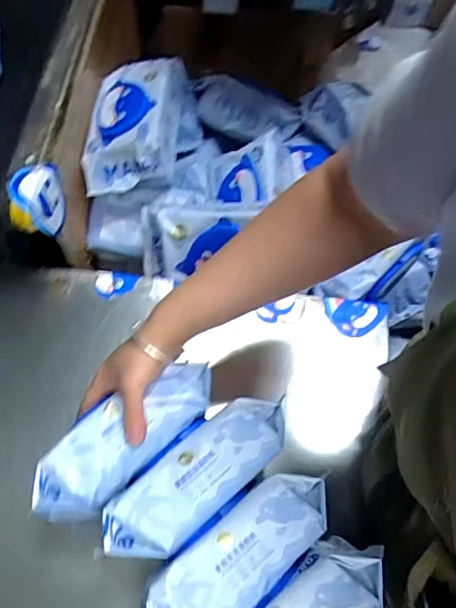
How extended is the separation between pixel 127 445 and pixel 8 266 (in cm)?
36.1

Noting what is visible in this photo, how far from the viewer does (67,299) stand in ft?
2.133

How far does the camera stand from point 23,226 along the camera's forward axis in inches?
23.23

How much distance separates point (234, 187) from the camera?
2.595 feet

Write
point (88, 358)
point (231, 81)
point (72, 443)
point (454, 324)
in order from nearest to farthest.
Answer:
1. point (454, 324)
2. point (72, 443)
3. point (88, 358)
4. point (231, 81)

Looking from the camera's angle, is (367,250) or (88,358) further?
(88,358)

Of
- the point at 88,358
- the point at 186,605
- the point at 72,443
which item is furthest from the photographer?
the point at 88,358

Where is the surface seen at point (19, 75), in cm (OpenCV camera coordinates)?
(-31.1, -33.2, 77.3)

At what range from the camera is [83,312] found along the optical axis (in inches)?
25.30

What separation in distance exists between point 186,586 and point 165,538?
42 mm

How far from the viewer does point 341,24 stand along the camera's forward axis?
1.202 m

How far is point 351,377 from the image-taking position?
1.252 metres

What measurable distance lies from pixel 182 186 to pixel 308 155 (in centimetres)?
20.8

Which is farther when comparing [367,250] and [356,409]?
[356,409]

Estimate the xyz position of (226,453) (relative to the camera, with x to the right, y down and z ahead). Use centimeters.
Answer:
(-0.2, 13.6, 44.6)

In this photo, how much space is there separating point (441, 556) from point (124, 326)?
418mm

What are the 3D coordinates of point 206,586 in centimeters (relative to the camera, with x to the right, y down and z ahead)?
(-1.8, 23.7, 39.8)

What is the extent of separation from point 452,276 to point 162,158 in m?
0.533

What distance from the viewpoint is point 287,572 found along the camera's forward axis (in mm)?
414

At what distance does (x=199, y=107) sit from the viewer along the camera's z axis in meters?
0.903

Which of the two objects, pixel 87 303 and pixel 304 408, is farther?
pixel 304 408

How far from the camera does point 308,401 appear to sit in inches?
47.05

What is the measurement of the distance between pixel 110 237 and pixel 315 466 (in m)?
0.455
